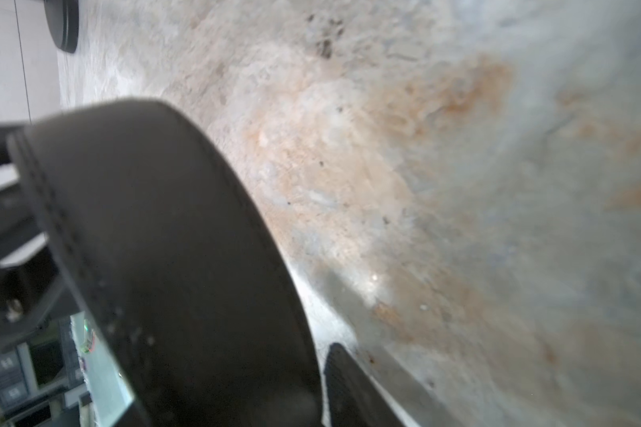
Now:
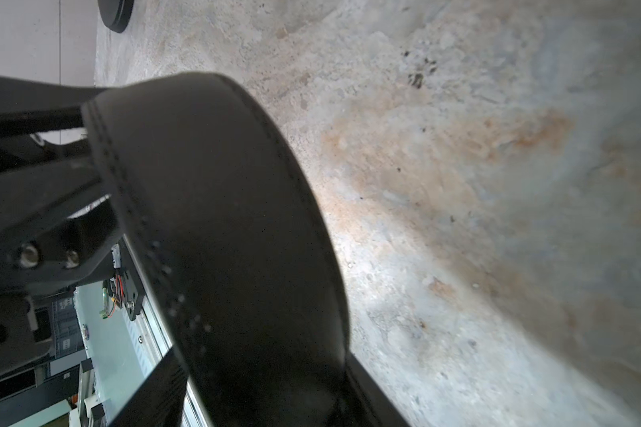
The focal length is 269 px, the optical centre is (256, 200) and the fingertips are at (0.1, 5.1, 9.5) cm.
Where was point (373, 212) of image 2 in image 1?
[302, 219]
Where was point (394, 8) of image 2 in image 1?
out of view
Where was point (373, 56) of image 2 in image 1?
[279, 29]
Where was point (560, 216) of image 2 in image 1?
[515, 204]
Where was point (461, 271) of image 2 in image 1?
[404, 288]
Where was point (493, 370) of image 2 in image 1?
[459, 422]
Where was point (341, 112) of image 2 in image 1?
[258, 102]
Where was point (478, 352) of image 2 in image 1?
[438, 397]
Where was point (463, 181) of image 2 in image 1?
[391, 170]
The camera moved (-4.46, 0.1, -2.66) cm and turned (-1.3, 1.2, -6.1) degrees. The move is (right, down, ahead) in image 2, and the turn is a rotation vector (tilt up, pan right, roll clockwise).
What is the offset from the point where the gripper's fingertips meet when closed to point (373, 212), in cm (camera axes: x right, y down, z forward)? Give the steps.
In image 1: (302, 219)
Lens distortion: small
With the camera's turn undone = (302, 219) rotated by (1.3, -1.2, 6.1) degrees = (294, 217)
Disparity in x = 294 − 373 = -79 px
Pixels from centre = 294 − 256 = 38 px
Depth = (focal length × move right − pixels from centre × move ahead) / disparity = (269 × (-4.46) − 38 × (-2.66)) / (-79) = (-1199.74 − (-101.08)) / (-79) = -1098.66 / (-79) = 13.9 cm
Right of the camera = (x − centre x) × depth / focal length = (373 − 256) × 13.9 / 269 = 6.0 cm
Down from the camera = (y − centre y) × depth / focal length = (212 − 200) × 13.9 / 269 = 0.6 cm
From the fingertips = (right, down, depth) − fingertips = (6.0, 0.6, 13.9) − (0.1, 5.1, 9.5) = (5.9, -4.5, 4.4) cm
Between the fingers? no
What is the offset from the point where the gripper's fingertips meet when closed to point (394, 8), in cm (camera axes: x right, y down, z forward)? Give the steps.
In image 1: out of view, so can't triangulate
Estimated depth ≈ 12.6 cm
Right of the camera ≈ 6.5 cm
Down from the camera ≈ -8.4 cm
From the fingertips = (right, down, depth) − fingertips = (6.5, -8.4, 12.6) − (0.1, 5.1, 9.5) = (6.4, -13.5, 3.1) cm
Between the fingers? no
